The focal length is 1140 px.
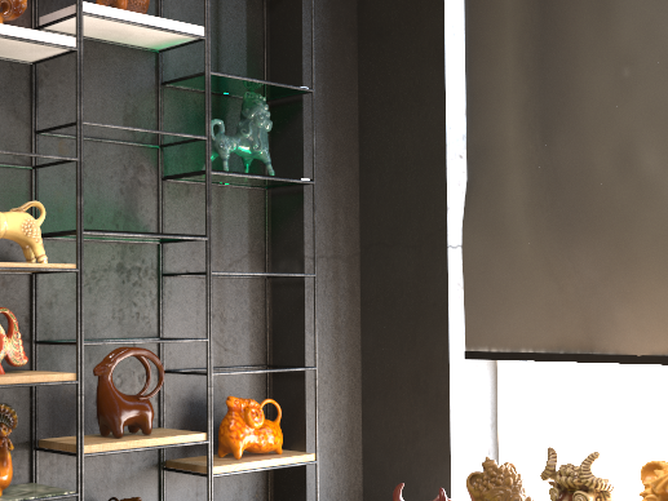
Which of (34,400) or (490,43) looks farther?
(490,43)

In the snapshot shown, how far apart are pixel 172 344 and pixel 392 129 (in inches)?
45.7

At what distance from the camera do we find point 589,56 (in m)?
3.70

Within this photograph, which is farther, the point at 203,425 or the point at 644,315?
the point at 203,425

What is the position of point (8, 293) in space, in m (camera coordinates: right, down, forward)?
(-1.02, 0.14, 3.56)

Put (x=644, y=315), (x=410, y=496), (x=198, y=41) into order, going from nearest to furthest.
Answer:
(x=644, y=315), (x=198, y=41), (x=410, y=496)

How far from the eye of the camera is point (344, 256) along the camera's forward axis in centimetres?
437

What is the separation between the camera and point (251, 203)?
4.29 meters

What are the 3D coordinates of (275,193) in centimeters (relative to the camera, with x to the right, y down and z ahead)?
(-22, -22, 434)

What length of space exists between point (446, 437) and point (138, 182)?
1.42 metres

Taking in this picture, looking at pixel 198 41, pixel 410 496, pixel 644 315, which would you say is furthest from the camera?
pixel 410 496

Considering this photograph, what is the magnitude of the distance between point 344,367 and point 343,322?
172mm

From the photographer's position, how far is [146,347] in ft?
12.9

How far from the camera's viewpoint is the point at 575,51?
148 inches

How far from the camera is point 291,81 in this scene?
4.30 m

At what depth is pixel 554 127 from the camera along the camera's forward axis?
380 cm

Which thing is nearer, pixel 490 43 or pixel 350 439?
pixel 490 43

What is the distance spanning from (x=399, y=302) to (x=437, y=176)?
1.63 ft

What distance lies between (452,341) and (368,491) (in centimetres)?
71

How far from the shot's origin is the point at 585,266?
3.70 meters

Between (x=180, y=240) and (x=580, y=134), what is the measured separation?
138 centimetres

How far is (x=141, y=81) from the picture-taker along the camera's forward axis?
396 cm

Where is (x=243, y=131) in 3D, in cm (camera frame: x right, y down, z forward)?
(-32, -43, 408)
